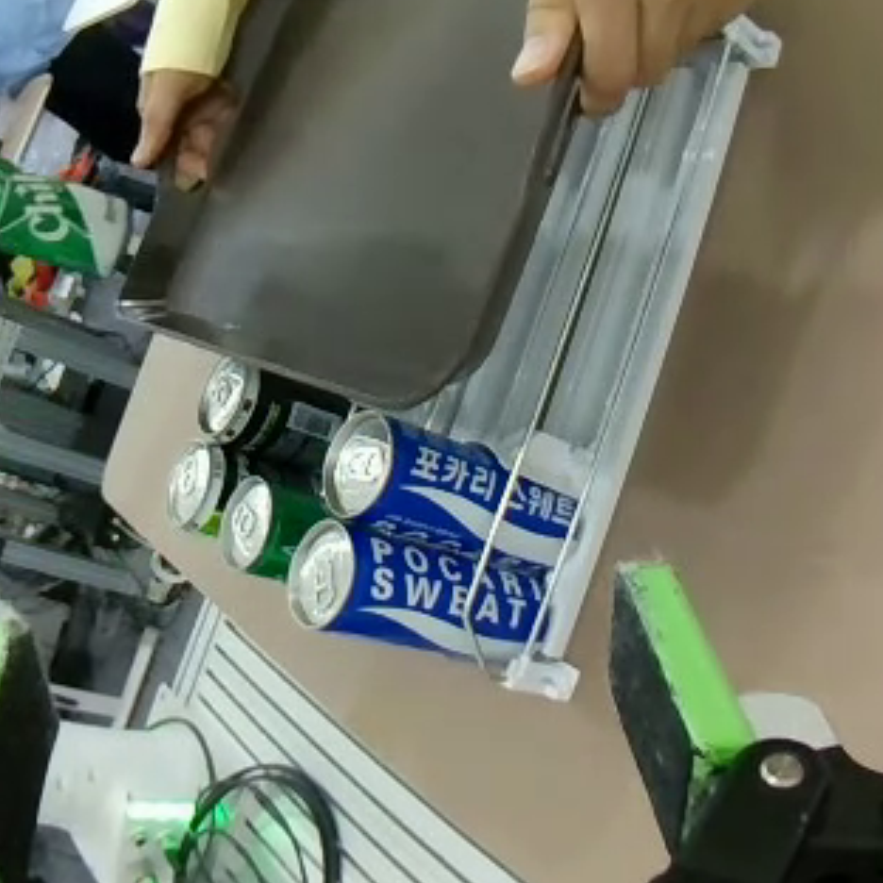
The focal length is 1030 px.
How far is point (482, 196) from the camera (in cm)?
45.3
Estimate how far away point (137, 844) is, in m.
0.929
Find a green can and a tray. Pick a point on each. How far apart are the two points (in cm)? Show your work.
Green can: pixel (270, 516), depth ≈ 52.5 cm
Tray: pixel (352, 247), depth ≈ 52.8 cm
Difference in the image plane ≈ 14.5 cm
Depth difference = 52.8 - 52.5 = 0.3 cm
Total distance = √(difference in the image plane² + depth difference²) = √(14.5² + 0.3²) = 14.5 cm
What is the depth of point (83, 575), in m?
2.719
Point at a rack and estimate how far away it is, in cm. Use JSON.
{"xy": [558, 397], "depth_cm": 58.1}
